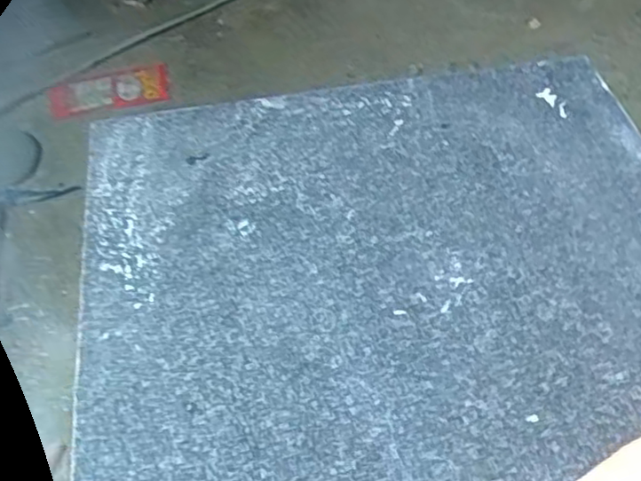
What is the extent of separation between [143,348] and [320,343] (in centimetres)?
13.5

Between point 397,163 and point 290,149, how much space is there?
0.10 metres

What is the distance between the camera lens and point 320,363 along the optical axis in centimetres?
50.8

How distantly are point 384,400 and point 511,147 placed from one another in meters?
0.29

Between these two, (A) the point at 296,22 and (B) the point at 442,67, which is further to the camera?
(A) the point at 296,22

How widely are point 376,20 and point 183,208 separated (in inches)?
29.11

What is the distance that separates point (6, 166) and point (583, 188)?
767 millimetres

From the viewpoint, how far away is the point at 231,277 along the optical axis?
1.832 feet

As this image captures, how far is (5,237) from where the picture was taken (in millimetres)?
886

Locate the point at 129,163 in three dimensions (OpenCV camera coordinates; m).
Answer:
(-0.181, -0.073, 0.641)

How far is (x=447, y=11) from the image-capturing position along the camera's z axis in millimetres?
1193

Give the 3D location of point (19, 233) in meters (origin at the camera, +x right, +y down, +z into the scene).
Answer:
(-0.400, -0.009, 0.899)

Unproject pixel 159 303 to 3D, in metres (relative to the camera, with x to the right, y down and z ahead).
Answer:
(-0.129, 0.050, 0.543)

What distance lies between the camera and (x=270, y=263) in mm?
564

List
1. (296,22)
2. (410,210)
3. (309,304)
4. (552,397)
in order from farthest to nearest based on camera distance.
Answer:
1. (296,22)
2. (410,210)
3. (309,304)
4. (552,397)

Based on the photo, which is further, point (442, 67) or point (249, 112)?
point (442, 67)

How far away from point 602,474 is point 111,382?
1.171 ft

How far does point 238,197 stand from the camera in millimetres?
613

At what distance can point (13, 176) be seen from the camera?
95.4 cm

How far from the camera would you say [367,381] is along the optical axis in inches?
19.59

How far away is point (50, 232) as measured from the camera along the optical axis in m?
0.91

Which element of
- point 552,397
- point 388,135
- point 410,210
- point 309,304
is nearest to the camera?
point 552,397

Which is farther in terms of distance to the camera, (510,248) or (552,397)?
(510,248)
